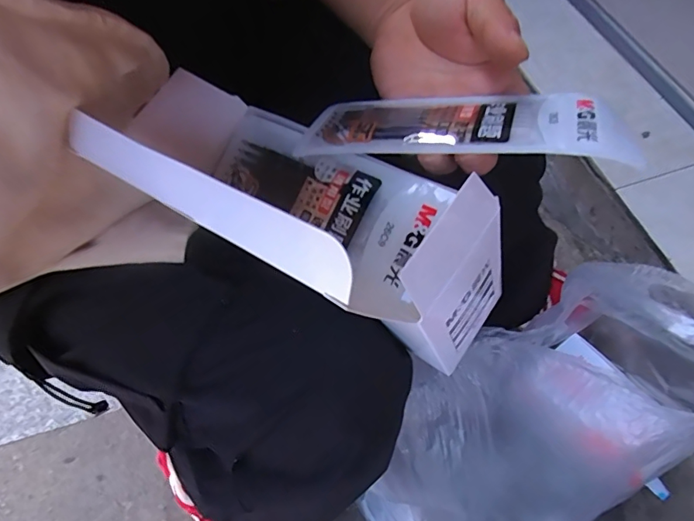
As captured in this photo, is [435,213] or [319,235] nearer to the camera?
[319,235]

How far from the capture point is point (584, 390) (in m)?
0.37

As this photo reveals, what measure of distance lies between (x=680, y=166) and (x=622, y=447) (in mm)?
470

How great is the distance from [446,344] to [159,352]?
15.9 centimetres

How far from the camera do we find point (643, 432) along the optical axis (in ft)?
1.10

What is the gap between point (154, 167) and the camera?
0.18 metres

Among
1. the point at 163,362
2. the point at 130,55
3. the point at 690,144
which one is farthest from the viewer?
the point at 690,144

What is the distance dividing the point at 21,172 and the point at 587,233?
0.70 metres

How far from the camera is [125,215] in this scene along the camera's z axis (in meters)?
0.27

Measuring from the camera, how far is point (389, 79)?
27.9 centimetres

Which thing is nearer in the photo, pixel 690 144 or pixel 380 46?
pixel 380 46

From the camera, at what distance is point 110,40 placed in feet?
0.65

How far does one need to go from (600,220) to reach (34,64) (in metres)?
0.68

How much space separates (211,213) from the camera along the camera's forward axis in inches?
6.72

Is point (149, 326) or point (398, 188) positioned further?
point (149, 326)

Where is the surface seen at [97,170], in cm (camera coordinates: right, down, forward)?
(-13.1, -4.8, 24.9)

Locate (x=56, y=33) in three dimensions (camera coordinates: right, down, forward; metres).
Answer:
(-0.108, -0.085, 0.178)

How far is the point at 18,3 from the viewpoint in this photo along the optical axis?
6.30 inches

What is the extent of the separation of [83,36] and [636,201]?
63.2 cm

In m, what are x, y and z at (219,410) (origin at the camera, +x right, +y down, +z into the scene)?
(-0.069, 0.082, 0.253)

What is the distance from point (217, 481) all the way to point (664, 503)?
1.890 feet

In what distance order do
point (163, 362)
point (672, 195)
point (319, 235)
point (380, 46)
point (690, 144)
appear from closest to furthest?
point (319, 235) → point (163, 362) → point (380, 46) → point (672, 195) → point (690, 144)

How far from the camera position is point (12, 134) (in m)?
0.19
